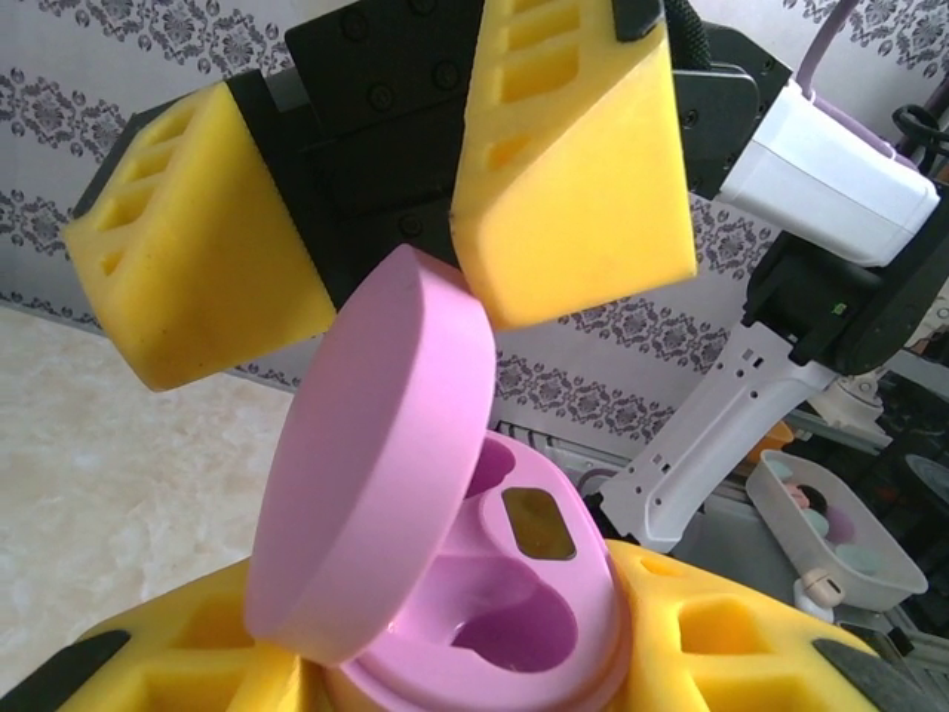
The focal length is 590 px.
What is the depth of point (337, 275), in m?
0.147
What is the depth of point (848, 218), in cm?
31.5
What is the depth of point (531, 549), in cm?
7.4
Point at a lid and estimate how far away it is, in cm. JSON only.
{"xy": [372, 475], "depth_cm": 5.5}
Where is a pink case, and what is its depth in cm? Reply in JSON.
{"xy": [512, 625], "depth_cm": 7.3}
